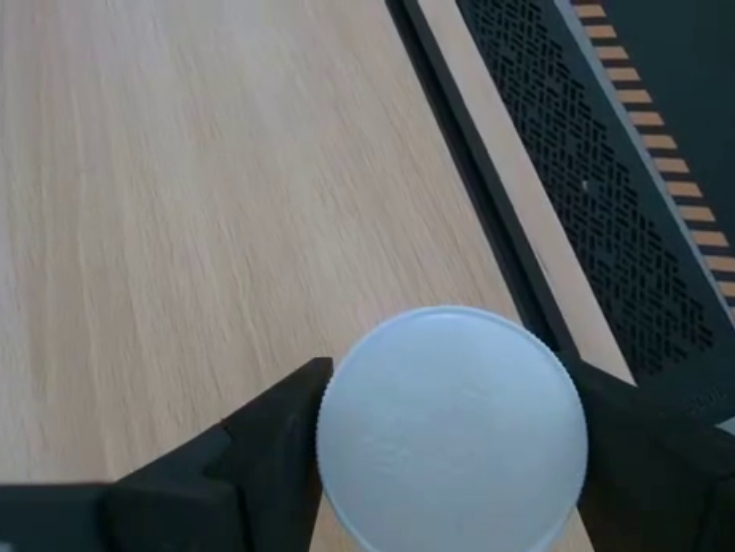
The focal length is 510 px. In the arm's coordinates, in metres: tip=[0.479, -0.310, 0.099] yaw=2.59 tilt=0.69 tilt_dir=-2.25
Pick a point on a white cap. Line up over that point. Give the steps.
White cap: pixel (452, 431)
Spot straight below the gripper: (440, 376)
Error right in the image: about -0.004 m
Error up in the image: about -0.012 m
Image right, in the arm's axes = (cos(yaw), sin(yaw)) = (cos(2.59), sin(2.59)) = (-0.852, 0.524)
Image up, in the arm's axes = (-sin(yaw), cos(yaw)) = (-0.524, -0.852)
Move = error right * image right + error up * image up = -0.004 * (-0.852, 0.524) + (-0.012) * (-0.524, -0.852) = (0.010, 0.008) m
New position = tip + move = (0.479, -0.310) + (0.010, 0.008) = (0.489, -0.302) m
Length of the move = sqrt(0.010^2 + 0.008^2) = 0.013 m
Lined up already (within 0.02 m)? 0.013 < 0.02, so yes
